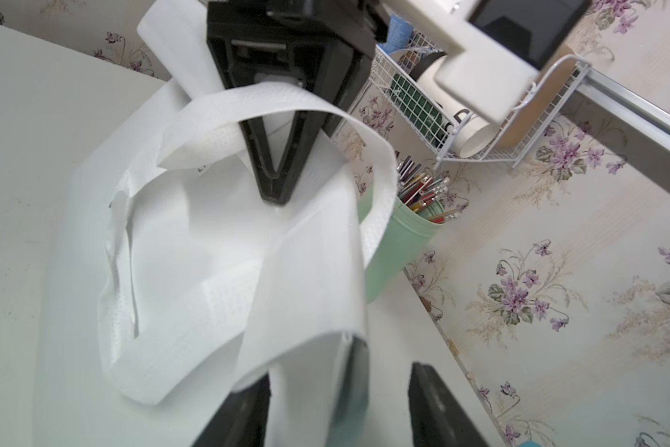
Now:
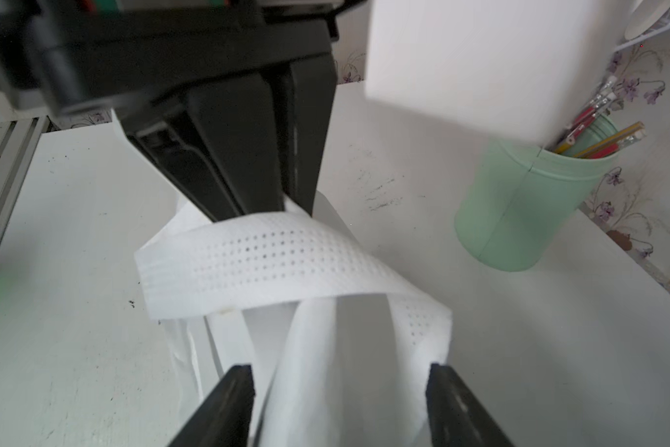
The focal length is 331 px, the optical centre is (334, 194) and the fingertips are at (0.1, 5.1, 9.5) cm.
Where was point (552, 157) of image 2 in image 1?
[408, 212]
